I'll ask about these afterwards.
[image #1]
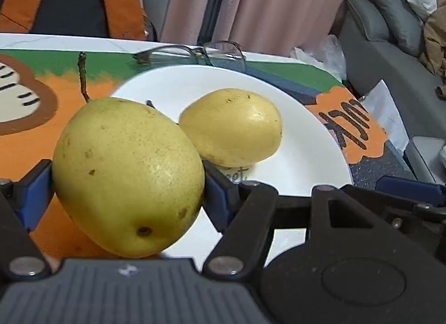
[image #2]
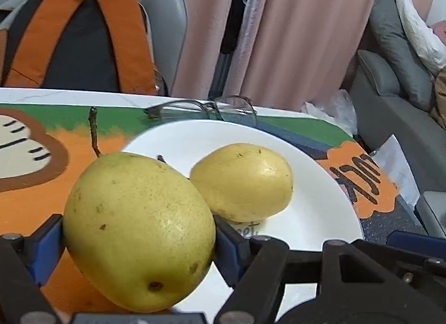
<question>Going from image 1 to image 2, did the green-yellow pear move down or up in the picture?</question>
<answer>down</answer>
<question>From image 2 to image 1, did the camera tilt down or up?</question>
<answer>down</answer>
